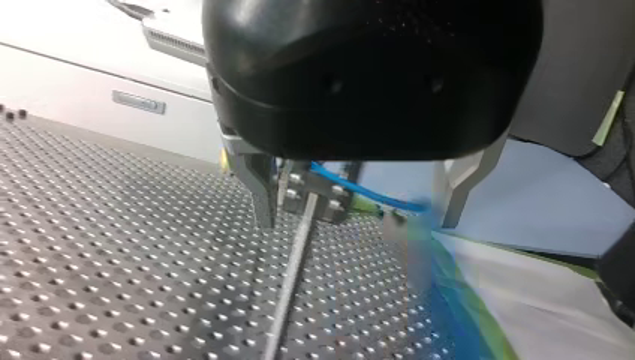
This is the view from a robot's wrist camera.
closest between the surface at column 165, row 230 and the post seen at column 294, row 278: The post seen at column 294, row 278.
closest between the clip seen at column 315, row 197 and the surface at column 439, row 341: The clip seen at column 315, row 197.
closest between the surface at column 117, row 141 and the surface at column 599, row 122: The surface at column 117, row 141.
